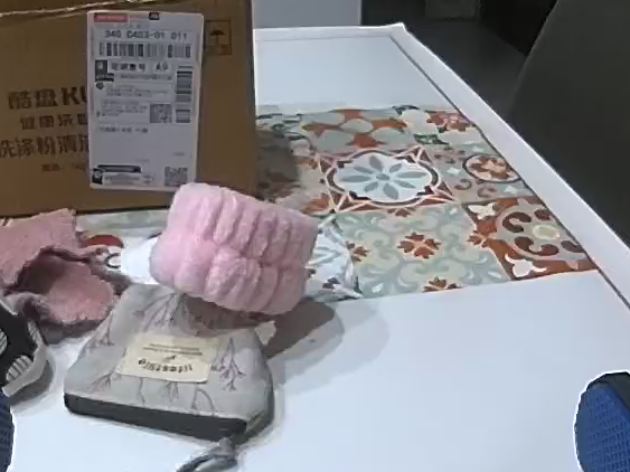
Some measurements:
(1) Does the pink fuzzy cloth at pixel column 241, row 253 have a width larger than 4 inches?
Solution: no
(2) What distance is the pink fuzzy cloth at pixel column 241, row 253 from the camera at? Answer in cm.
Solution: Somewhere near 31.1 centimetres.
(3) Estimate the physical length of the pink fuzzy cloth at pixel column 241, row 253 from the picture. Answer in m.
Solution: That's around 0.072 metres.
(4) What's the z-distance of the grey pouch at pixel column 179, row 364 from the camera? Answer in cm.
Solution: I'd say 31.3 centimetres.
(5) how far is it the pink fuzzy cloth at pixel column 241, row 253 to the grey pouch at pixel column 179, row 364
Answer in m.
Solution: Approximately 0.061 metres.
